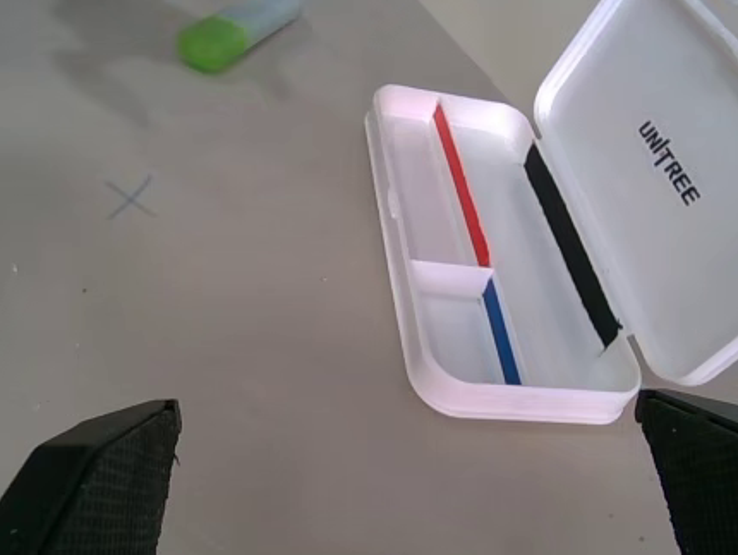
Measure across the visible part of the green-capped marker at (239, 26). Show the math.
Actual span ≈ 2.4 cm
Edge pixels: (230, 7), (250, 47)
Span in pixels = √((250 − 230)² + (47 − 7)²) = 45 px
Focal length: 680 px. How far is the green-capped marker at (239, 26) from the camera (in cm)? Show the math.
Depth = focal length × actual span / span in pixels = 680 × 2.4 / 45 = 36.3 cm
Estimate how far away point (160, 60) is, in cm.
34.6
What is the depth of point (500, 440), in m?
0.225
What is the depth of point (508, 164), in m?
0.353
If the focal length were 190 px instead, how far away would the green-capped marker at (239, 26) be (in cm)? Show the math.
Depth = focal length × actual span / span in pixels = 190 × 2.4 / 45 = 10.1 cm
